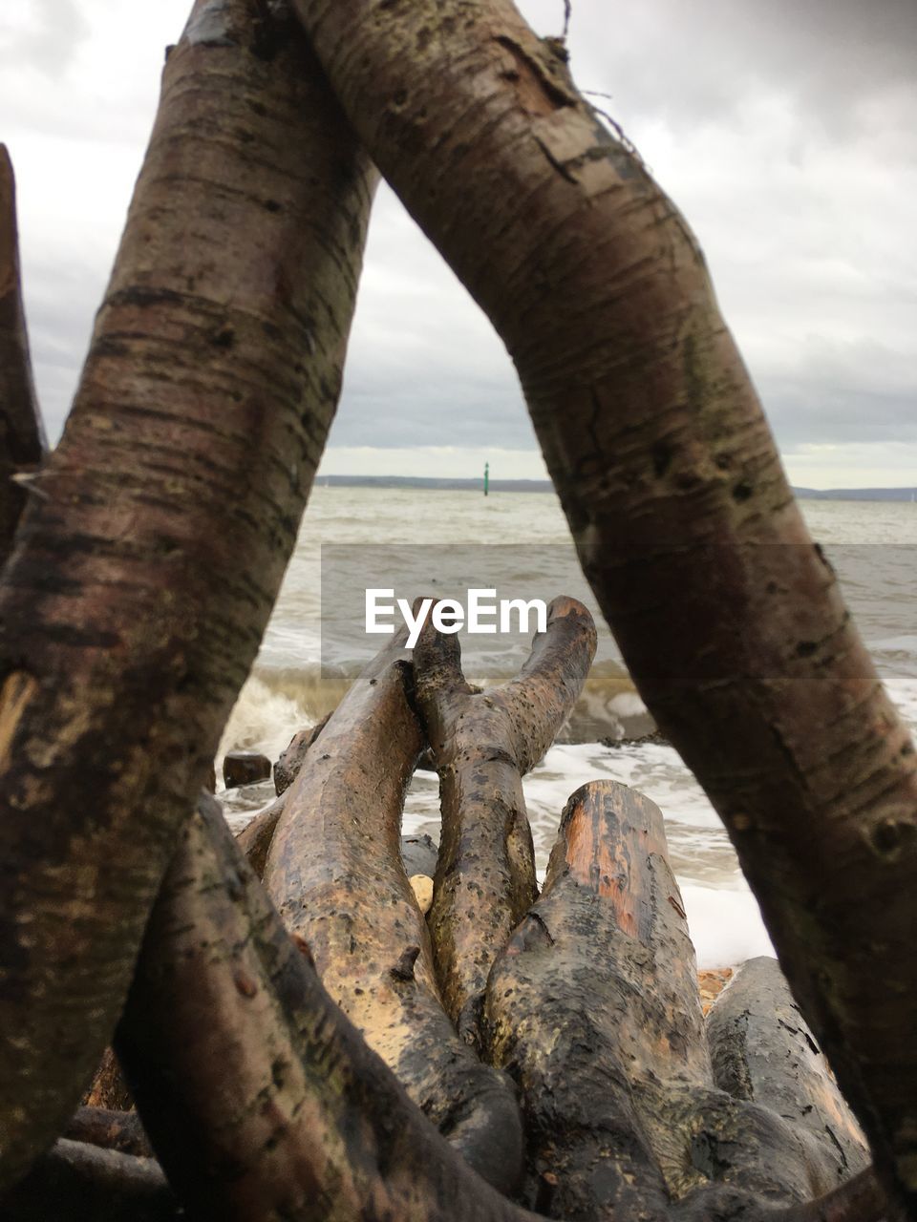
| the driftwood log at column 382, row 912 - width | 0.16 m. |
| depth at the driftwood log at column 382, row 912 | 1.93 m. |
